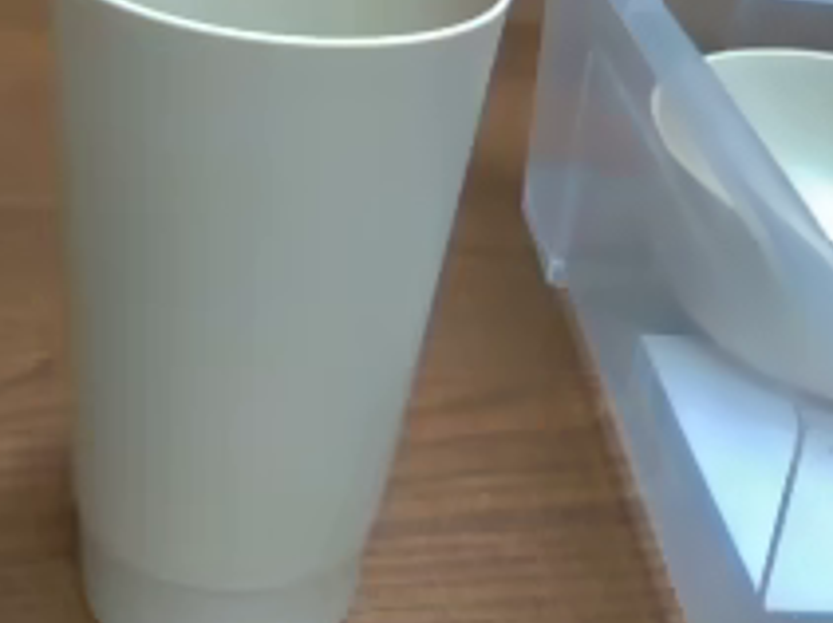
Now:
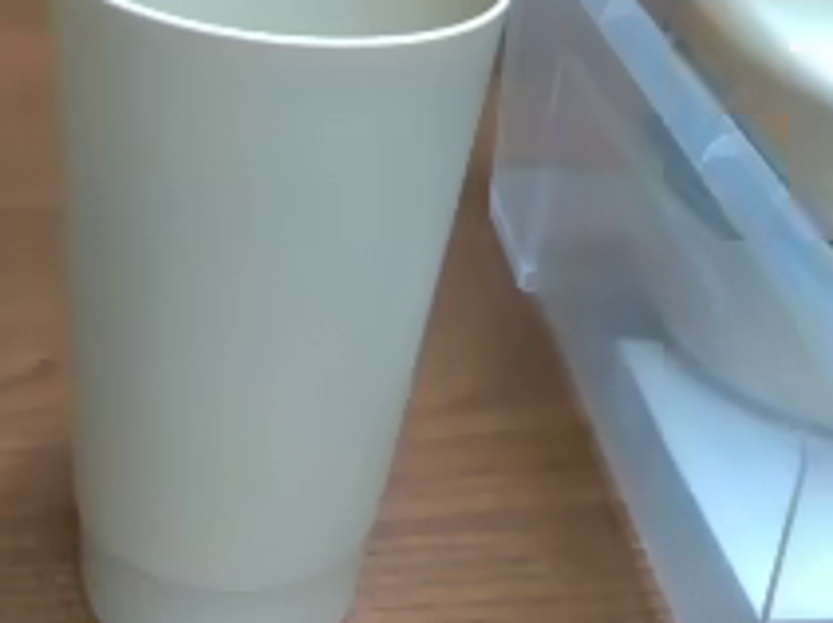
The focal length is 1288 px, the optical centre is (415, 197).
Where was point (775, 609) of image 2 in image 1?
[770, 596]
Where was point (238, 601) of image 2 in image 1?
[239, 601]
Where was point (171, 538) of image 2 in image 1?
[172, 538]
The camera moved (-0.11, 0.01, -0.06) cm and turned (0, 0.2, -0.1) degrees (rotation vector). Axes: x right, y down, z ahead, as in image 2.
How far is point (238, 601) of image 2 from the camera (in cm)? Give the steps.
Same point in image 1: (239, 601)
Lens distortion: small
With the camera's turn undone = (239, 601) rotated by (0, -0.2, 0.1) degrees = (234, 601)
Parallax in x = 234 - 238 = -4 px, too small to triangulate
Estimated depth ≈ 28.6 cm
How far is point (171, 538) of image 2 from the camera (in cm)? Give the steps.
Same point in image 1: (172, 538)
Lens distortion: small
With the camera's turn undone = (172, 538) rotated by (0, -0.2, 0.1) degrees = (167, 538)
Parallax in x = 167 - 171 = -4 px, too small to triangulate
Estimated depth ≈ 27.6 cm
